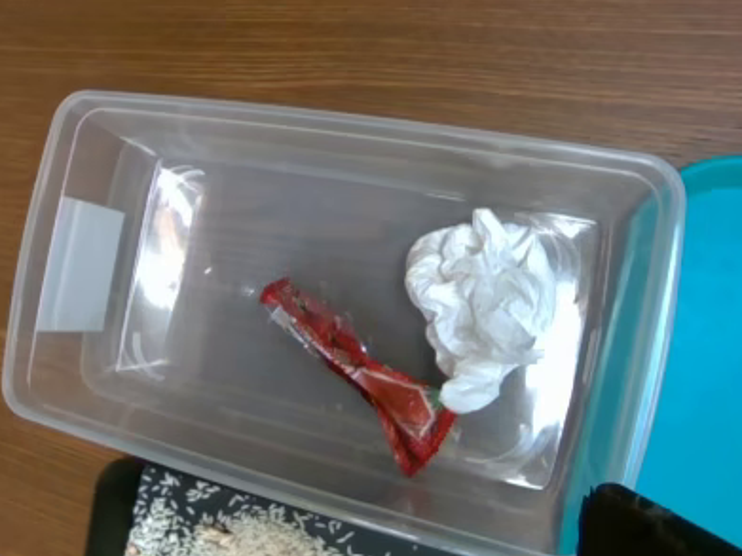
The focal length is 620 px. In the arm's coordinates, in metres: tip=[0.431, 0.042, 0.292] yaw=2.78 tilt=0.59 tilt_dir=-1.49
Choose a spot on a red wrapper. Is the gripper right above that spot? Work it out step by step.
Red wrapper: at (414, 420)
Going straight down, the gripper lands at: (414, 382)
Offset right in the image ≈ 0.000 m
Offset up in the image ≈ -0.022 m
Image right, in the arm's axes = (cos(yaw), sin(yaw)) = (cos(2.78), sin(2.78)) = (-0.935, 0.354)
Image up, in the arm's axes = (-sin(yaw), cos(yaw)) = (-0.354, -0.935)
Move = offset right × image right + offset up × image up = 0.000 × (-0.935, 0.354) + (-0.022) × (-0.354, -0.935) = (0.008, 0.021) m
New position = tip + move = (0.431, 0.042) + (0.008, 0.021) = (0.439, 0.063) m
Length of the move = √(0.008² + 0.021²) = 0.022 m
Lined up (within 0.02 m)? 0.022 ≥ 0.02, so no
